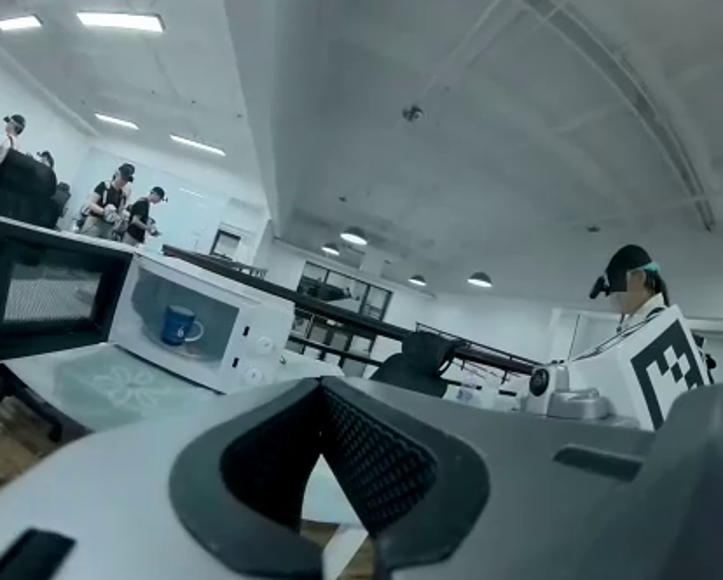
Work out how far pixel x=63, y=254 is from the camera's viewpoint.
About 29 cm
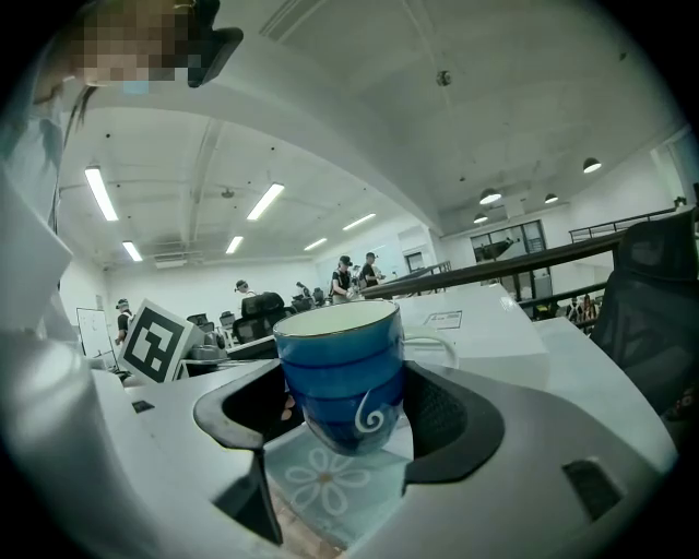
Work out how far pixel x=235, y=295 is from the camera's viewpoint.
About 438 cm
